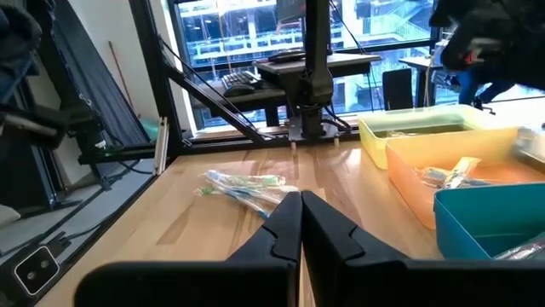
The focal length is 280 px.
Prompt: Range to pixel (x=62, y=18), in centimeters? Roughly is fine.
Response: 249 cm

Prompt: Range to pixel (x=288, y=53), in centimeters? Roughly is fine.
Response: 135 cm

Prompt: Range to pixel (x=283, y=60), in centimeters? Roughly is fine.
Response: 126 cm

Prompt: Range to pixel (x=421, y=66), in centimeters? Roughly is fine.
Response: 225 cm

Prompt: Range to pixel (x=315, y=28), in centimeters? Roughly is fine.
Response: 57 cm

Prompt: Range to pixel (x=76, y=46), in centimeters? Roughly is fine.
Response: 254 cm

